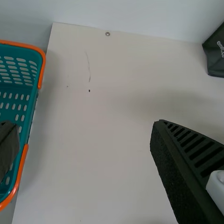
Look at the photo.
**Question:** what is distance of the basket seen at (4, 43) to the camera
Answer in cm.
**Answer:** About 43.2cm from the camera.

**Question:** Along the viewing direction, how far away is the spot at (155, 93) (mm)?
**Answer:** The camera is 515mm from the spot at (155, 93).

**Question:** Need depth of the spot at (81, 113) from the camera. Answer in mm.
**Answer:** Roughly 445mm.

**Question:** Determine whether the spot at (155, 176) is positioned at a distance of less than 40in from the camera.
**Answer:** yes

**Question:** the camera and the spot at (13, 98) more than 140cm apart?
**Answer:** no

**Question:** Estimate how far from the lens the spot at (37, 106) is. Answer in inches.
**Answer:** It's roughly 16.8in from the lens.

